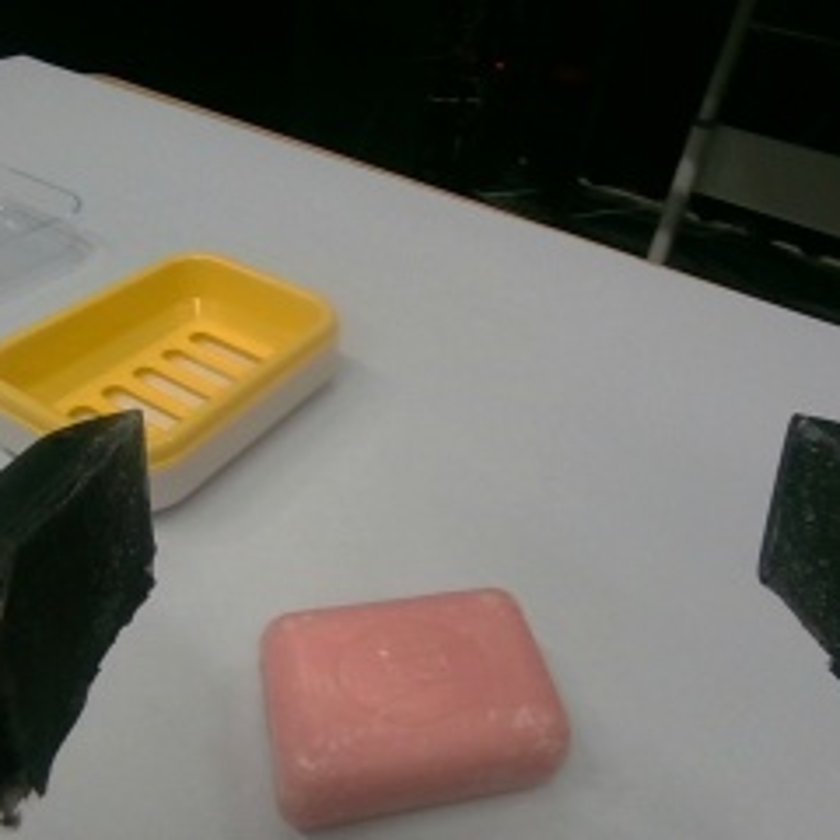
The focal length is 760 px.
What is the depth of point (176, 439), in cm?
25.5
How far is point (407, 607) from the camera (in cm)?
21.9
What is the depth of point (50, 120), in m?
0.57
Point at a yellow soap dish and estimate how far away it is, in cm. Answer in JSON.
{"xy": [197, 344], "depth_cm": 34.1}
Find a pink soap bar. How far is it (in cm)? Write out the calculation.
Location: (411, 691)
Edge pixels: (270, 726), (550, 683)
Span in pixels = sqrt((550 - 270)**2 + (726 - 683)**2) = 283 px
Actual span ~ 7.4 cm
Distance = focal length * actual span / span in pixels = 760 * 7.4 / 283 = 19.9 cm
